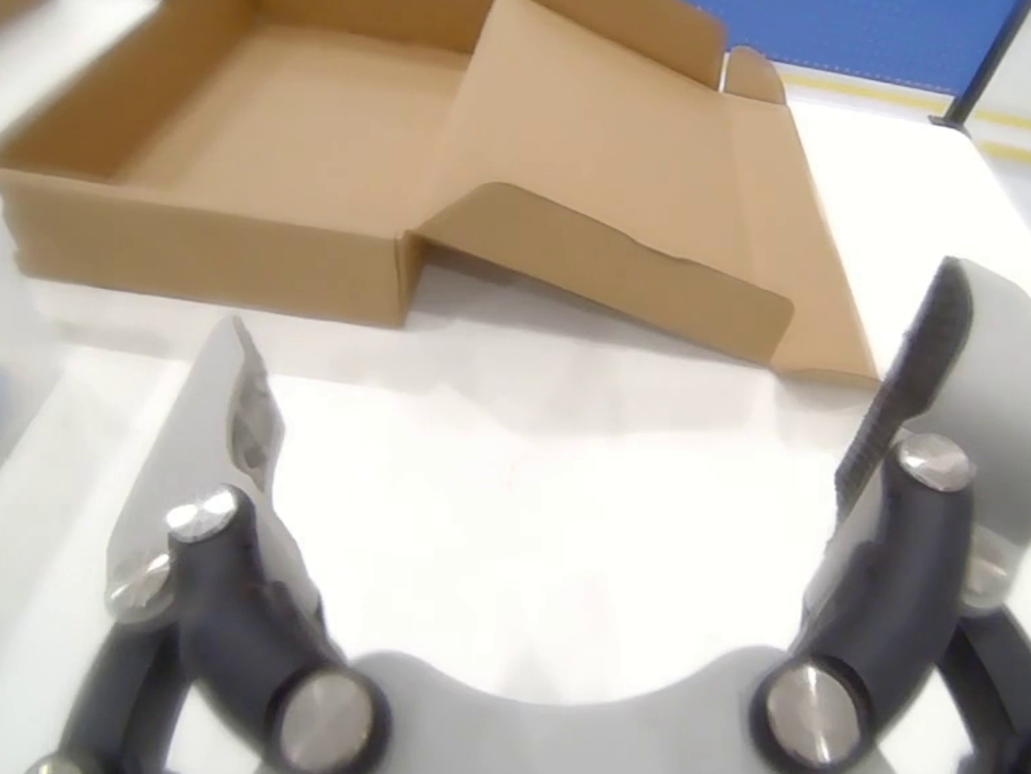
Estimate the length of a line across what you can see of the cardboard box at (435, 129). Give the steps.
Physical span ≈ 49.1 cm
Edge pixels: (71, 85), (808, 174)
Span in pixels = √((808 - 71)² + (174 - 85)²) = 742 px
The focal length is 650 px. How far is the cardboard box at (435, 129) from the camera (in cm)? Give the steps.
Distance from the camera = focal length · physical span / span in pixels = 650 · 49.1 / 742 = 43.0 cm
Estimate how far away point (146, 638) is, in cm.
7.7
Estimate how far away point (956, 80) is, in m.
2.410
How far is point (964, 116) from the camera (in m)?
2.464
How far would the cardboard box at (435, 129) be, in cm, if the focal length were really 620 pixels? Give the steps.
Distance from the camera = focal length · physical span / span in pixels = 620 · 49.1 / 742 = 41.0 cm
